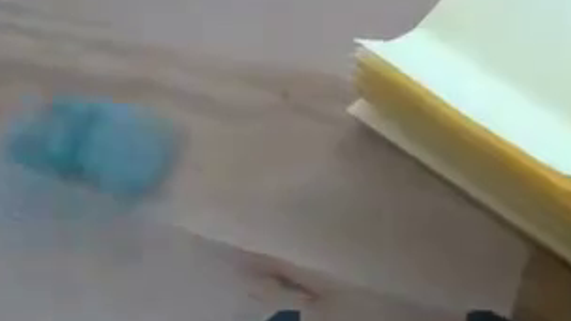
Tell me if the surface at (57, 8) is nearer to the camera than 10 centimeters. No
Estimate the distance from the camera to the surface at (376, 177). Around 12.5 centimeters
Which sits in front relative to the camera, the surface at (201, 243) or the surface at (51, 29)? The surface at (201, 243)
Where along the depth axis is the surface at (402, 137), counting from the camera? Around 12.5 centimeters
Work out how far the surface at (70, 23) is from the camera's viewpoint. Around 16.4 centimeters
